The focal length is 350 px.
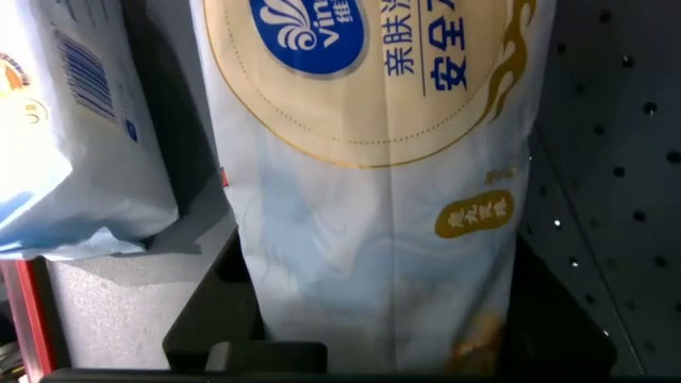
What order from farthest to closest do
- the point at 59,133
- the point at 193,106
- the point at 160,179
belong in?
the point at 193,106 → the point at 160,179 → the point at 59,133

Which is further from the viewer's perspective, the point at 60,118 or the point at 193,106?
the point at 193,106

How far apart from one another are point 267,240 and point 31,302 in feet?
0.631

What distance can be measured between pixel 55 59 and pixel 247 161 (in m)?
0.097

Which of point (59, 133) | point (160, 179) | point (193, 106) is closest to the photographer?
point (59, 133)

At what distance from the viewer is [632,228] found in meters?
0.199

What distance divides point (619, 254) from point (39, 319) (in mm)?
322

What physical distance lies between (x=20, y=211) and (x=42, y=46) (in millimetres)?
54

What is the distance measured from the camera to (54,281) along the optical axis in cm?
19.1

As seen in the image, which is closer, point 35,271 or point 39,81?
point 39,81

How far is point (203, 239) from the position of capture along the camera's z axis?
0.692 ft

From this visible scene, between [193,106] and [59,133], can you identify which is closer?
[59,133]

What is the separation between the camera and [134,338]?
0.633 feet

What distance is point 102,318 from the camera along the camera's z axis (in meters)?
0.191

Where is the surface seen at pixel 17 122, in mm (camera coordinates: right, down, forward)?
(-96, -22, 106)

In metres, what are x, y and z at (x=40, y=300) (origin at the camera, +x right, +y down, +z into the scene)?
(-0.158, 0.056, 0.190)

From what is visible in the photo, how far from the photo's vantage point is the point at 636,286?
0.666 feet

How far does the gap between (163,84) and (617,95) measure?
26.2 centimetres

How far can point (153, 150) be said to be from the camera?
0.179 metres

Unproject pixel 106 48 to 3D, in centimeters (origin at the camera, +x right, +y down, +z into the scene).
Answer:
(-10.1, -6.4, 15.5)

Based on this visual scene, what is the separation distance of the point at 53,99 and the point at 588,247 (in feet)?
0.901

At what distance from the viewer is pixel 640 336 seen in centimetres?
20.9

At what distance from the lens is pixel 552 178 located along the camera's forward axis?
0.225 metres
